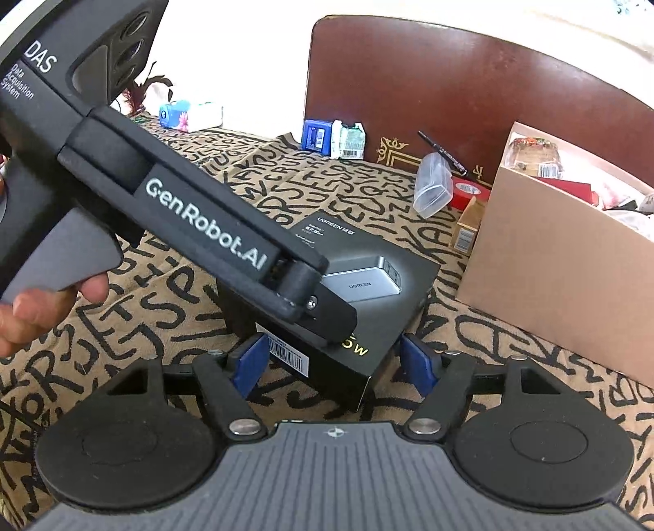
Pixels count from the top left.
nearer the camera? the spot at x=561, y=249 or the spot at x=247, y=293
It looks like the spot at x=247, y=293 is nearer.
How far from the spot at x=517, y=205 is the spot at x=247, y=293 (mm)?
Roughly 177 mm in a straight line.
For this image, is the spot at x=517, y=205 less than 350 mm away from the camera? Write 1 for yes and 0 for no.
1
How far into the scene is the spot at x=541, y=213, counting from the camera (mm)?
That's 161 mm.
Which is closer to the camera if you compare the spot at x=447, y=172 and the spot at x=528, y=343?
The spot at x=528, y=343 is closest.
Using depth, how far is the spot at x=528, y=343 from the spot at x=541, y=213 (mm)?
Around 103 mm.
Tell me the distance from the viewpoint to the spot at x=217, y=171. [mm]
The spot at x=217, y=171 sits about 395 mm away.
